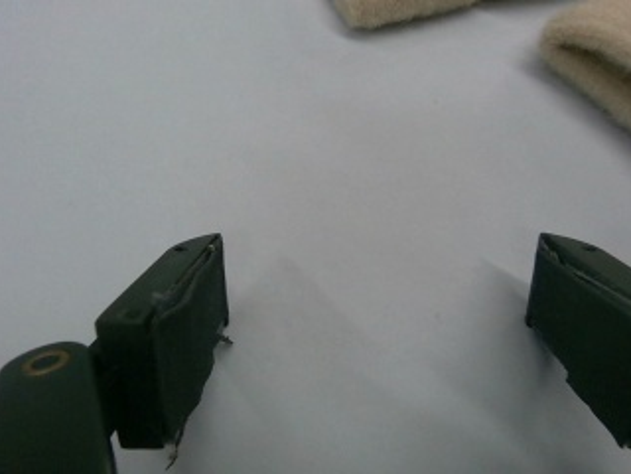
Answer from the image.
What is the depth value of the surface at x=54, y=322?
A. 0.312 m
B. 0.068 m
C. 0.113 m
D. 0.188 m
C. 0.113 m
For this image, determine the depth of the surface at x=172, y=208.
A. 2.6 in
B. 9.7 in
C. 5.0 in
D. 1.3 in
C. 5.0 in
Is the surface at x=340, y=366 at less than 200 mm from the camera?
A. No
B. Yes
B. Yes
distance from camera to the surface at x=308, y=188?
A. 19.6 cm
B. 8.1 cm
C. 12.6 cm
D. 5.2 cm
C. 12.6 cm
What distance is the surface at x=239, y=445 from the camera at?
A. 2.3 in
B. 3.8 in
B. 3.8 in
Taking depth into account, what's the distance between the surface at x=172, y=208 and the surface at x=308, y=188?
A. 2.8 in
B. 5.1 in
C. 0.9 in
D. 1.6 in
D. 1.6 in
